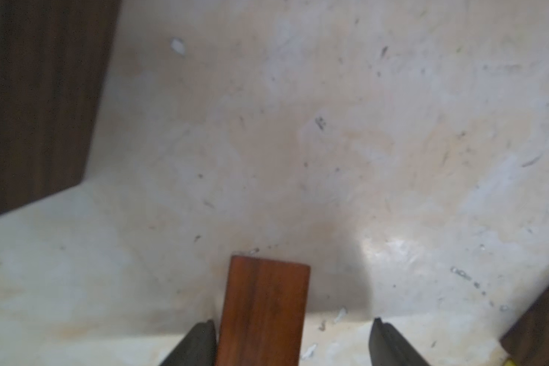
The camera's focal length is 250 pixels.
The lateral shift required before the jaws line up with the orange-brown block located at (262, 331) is 0.008 m left.
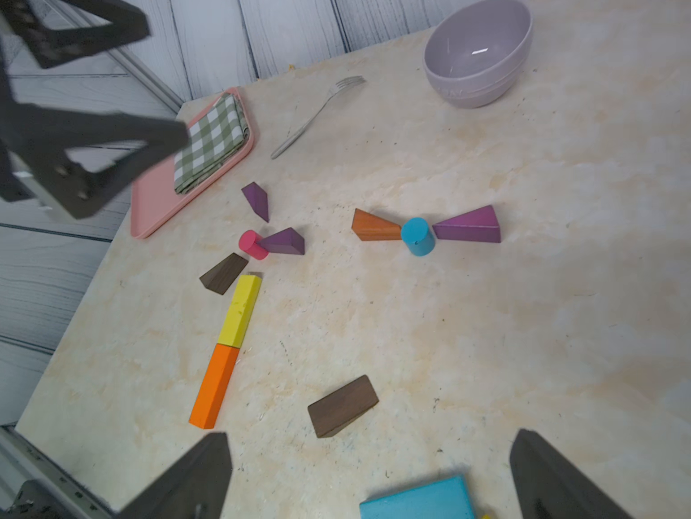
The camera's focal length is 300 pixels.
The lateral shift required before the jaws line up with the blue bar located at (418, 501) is 0.033 m right.
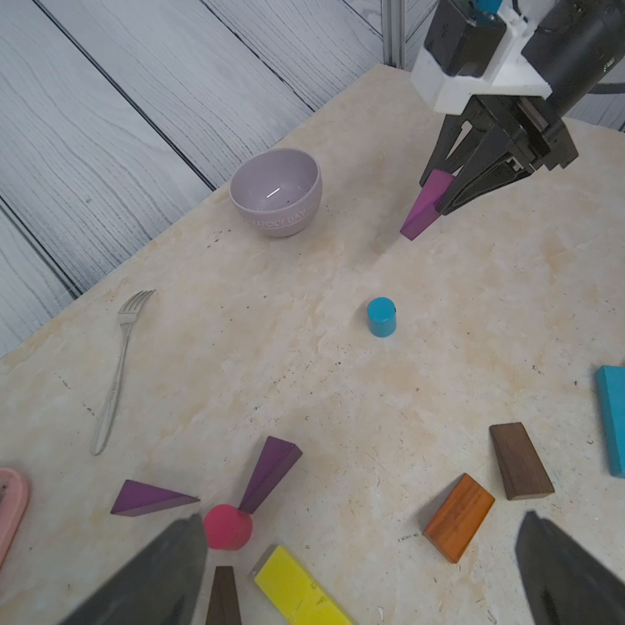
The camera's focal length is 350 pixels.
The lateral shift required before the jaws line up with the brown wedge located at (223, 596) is 0.094 m left.
